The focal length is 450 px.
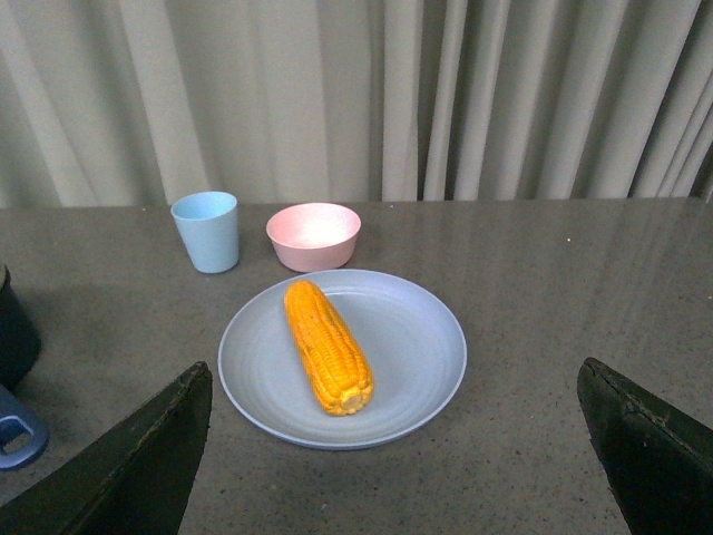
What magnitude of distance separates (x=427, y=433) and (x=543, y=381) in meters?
0.12

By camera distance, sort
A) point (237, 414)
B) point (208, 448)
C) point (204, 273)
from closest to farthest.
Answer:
1. point (208, 448)
2. point (237, 414)
3. point (204, 273)

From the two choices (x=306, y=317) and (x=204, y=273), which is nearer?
(x=306, y=317)

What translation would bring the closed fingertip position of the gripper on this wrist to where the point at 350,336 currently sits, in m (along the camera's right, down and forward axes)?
(-0.014, 0.033, 0.291)

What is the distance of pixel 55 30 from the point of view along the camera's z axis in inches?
22.42

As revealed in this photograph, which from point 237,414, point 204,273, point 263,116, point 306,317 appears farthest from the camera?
point 263,116

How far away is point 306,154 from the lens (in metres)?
0.67

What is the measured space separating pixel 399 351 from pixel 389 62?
1.315 ft

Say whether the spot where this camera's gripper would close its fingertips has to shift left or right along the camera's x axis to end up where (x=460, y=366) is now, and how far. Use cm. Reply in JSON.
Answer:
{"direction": "right", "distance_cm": 8.1}

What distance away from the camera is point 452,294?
1.678 ft

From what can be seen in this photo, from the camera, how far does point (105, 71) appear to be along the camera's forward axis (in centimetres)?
62.2

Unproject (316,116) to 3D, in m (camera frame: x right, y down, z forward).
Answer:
(-0.057, -0.224, 0.633)

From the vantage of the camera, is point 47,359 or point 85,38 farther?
point 85,38

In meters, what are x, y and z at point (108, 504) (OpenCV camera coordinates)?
(-0.036, 0.034, 0.064)

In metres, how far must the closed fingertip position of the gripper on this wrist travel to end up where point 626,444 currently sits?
0.05

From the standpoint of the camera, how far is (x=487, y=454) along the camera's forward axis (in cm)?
34.0

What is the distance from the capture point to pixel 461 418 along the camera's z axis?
0.37 m

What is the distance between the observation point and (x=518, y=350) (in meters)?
0.43

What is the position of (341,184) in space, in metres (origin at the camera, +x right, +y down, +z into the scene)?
(-0.025, -0.142, 0.712)

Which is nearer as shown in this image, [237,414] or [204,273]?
[237,414]

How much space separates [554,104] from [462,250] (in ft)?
0.94

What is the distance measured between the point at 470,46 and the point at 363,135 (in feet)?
0.63

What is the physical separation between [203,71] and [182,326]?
0.37 metres

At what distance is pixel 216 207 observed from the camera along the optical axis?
1.853 ft

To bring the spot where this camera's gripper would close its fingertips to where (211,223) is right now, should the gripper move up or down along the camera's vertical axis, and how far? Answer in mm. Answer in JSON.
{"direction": "up", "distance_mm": 79}

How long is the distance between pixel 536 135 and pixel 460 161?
0.419 ft

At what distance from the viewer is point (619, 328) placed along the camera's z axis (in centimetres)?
46.2
